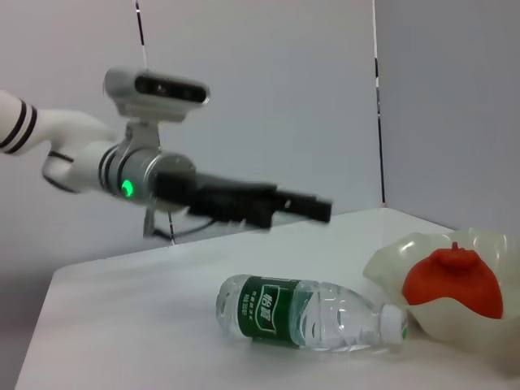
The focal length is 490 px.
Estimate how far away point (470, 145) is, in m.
0.70
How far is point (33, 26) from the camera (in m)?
0.75
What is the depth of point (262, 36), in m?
0.83
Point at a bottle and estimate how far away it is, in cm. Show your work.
Pixel: (309, 312)
Endpoints: (216, 304), (407, 326)
Size in pixels = √((407 - 216)² + (326 - 304)²) = 192 px
Real size ≈ 18.4 cm
Distance from the camera = focal length × real size / size in pixels = 490 × 18.4 / 192 = 47.0 cm
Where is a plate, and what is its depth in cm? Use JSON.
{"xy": [406, 260], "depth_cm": 55.0}
